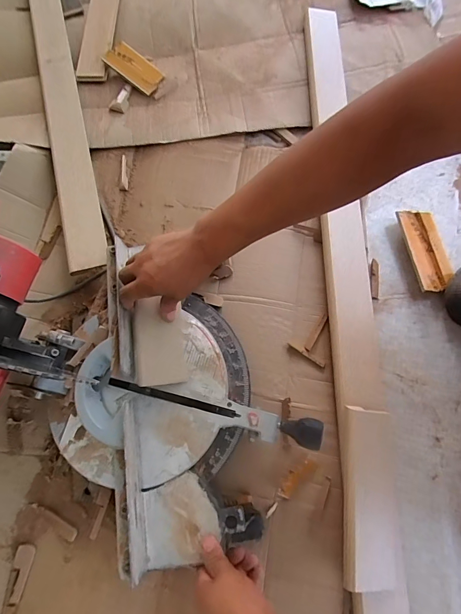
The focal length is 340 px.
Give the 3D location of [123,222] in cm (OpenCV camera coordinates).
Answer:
(-19.9, -15.8, 63.7)

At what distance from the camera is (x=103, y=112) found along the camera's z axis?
2.179 feet

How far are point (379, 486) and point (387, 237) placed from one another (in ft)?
1.306

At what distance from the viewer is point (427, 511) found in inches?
18.82

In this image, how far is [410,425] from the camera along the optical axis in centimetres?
51.1

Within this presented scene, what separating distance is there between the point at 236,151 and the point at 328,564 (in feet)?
2.263

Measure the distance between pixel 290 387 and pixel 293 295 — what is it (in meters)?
0.151

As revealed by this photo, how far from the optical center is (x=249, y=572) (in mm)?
424

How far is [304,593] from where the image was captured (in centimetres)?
45.7

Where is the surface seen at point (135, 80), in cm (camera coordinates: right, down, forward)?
(-18.8, -45.0, 67.9)

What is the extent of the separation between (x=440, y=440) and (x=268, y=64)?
2.492 ft

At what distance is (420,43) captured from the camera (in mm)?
664

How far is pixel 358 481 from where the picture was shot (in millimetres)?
491

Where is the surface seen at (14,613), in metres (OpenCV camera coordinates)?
(-0.290, 0.411, 0.459)

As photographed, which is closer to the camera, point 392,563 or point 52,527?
point 392,563

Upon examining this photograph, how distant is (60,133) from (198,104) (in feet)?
0.887

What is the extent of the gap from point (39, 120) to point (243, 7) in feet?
1.657

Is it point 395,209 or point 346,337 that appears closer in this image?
point 346,337

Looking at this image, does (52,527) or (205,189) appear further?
(205,189)

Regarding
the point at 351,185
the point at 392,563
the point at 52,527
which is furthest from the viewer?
the point at 52,527

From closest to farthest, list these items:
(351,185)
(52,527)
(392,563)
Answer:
1. (351,185)
2. (392,563)
3. (52,527)

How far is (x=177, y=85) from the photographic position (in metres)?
0.702

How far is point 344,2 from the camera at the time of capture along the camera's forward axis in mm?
710
